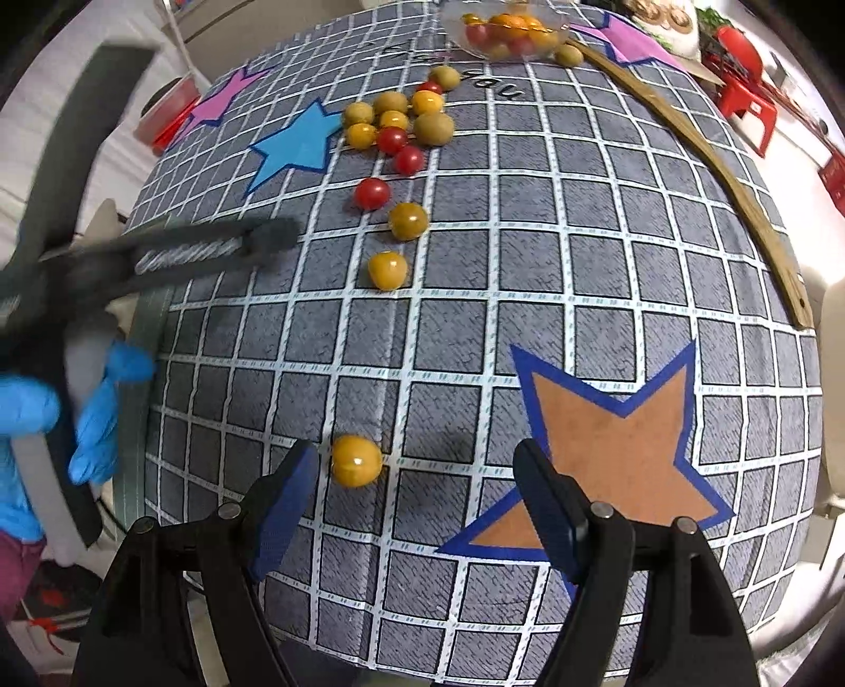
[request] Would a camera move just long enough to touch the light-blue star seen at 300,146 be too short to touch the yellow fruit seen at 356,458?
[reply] no
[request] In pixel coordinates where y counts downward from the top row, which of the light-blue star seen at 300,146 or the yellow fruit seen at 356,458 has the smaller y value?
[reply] the light-blue star
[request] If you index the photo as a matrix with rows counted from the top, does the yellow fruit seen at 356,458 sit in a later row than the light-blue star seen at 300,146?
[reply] yes
